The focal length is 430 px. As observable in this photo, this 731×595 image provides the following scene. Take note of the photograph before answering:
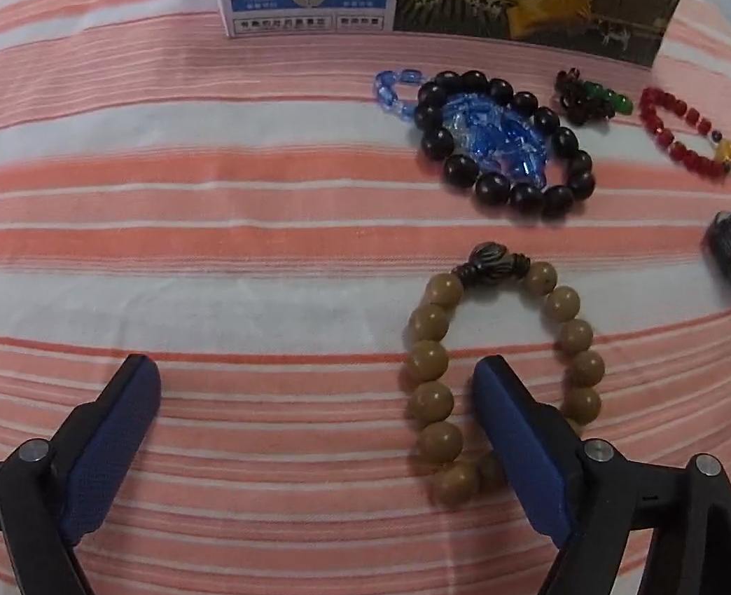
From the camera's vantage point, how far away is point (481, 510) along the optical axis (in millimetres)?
108

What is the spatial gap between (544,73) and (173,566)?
260 millimetres

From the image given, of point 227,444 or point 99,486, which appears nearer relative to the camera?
point 99,486

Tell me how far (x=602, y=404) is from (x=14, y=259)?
0.692 ft

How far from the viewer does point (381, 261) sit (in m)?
0.14

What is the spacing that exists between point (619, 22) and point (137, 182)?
10.62 inches

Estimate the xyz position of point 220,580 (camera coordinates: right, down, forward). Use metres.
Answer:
(-0.035, 0.077, 0.092)

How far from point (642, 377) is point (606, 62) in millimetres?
196

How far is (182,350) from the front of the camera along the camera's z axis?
0.386ft

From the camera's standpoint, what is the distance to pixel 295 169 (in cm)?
14.9

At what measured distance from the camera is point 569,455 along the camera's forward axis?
7.8 centimetres

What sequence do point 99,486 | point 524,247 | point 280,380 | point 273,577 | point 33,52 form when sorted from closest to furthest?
point 99,486
point 273,577
point 280,380
point 524,247
point 33,52

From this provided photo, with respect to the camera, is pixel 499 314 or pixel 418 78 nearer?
pixel 499 314

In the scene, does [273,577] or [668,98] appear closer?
[273,577]

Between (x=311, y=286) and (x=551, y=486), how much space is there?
0.288 feet

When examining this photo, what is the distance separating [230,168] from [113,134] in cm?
5.9

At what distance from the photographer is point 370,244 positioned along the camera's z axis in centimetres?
13.9

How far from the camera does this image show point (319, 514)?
0.10m

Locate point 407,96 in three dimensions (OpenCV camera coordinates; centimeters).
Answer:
(2.0, -8.6, 17.3)

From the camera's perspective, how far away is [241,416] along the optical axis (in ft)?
0.37

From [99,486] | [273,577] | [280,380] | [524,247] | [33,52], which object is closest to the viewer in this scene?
[99,486]

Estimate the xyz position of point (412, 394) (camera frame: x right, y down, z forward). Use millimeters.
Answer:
(13, 27, 117)

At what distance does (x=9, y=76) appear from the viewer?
163mm
